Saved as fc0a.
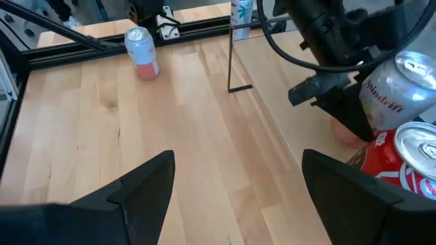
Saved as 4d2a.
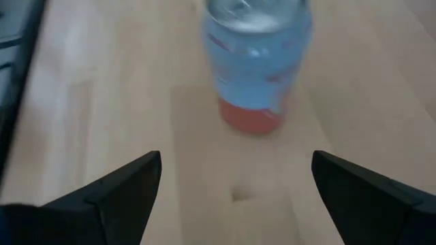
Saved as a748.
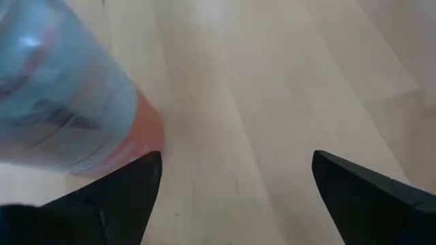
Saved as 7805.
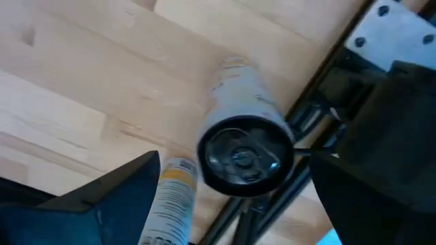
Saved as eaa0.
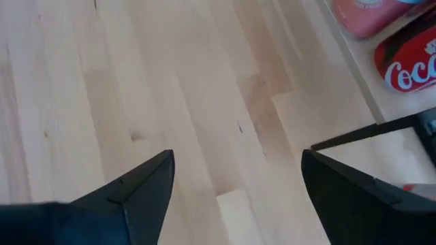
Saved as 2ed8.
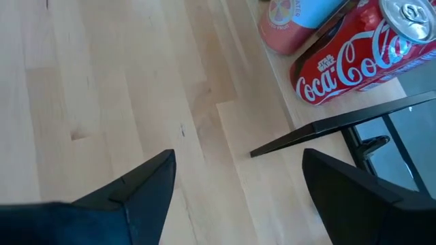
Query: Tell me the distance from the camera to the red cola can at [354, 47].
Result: Close to 18.2 centimetres.
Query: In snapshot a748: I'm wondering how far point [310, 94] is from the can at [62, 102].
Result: Estimated: 16.4 centimetres.
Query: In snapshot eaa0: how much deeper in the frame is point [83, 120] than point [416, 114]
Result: Just about 13.0 centimetres.
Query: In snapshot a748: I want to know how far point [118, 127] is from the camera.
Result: The camera is 11.7 centimetres from point [118, 127].
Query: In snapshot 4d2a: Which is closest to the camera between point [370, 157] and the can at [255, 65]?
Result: The can at [255, 65] is in front.
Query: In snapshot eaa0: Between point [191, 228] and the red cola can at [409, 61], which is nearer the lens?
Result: That would be the red cola can at [409, 61].
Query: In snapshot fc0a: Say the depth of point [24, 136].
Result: Maybe 49.4 centimetres.
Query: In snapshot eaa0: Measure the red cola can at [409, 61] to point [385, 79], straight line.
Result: Looks like 2.9 centimetres.
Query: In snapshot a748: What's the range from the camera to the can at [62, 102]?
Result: Roughly 8.2 centimetres.
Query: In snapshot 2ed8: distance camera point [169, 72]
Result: Maybe 39.9 centimetres.
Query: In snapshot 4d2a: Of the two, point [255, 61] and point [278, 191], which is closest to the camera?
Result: Point [255, 61] is closer.
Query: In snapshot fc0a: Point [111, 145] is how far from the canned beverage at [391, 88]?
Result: Straight line: 48.7 centimetres.
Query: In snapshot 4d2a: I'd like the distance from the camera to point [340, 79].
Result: I'd say 22.3 centimetres.
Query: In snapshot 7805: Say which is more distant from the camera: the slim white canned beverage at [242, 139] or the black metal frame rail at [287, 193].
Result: That would be the black metal frame rail.
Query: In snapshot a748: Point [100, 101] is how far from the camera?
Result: The depth is 10.0 centimetres.
